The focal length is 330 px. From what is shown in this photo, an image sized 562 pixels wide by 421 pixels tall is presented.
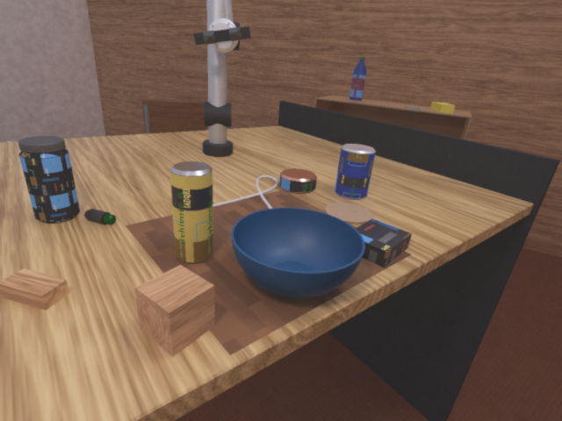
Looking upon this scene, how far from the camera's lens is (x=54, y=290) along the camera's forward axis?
0.362 metres

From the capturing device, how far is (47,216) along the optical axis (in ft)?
1.699

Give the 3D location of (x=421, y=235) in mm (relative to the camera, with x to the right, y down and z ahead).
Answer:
(252, 45, 591)

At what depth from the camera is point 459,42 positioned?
7.209 ft

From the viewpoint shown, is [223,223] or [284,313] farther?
[223,223]

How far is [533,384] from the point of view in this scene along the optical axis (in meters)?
1.340

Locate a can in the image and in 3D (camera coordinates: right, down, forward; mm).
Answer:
(354, 171), at (156, -83, 696)

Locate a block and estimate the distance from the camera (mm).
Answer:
(34, 288), 358 mm

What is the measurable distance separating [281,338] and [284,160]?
2.257 ft

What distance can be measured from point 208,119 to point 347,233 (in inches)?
24.33

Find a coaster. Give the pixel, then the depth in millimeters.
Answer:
[349,212], 649 millimeters

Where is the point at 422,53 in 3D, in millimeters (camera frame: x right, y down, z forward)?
(999, -1104, 2312)

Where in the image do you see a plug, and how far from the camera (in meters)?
[99,217], 0.528 meters

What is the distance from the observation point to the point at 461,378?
3.396 feet

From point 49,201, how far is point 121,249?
150 millimetres

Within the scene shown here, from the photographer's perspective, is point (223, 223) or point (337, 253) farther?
point (223, 223)

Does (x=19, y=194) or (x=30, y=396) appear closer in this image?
(x=30, y=396)

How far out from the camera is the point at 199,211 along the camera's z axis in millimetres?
424

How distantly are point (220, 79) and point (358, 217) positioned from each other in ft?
1.815

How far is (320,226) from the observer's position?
1.601 feet

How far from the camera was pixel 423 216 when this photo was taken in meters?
0.673
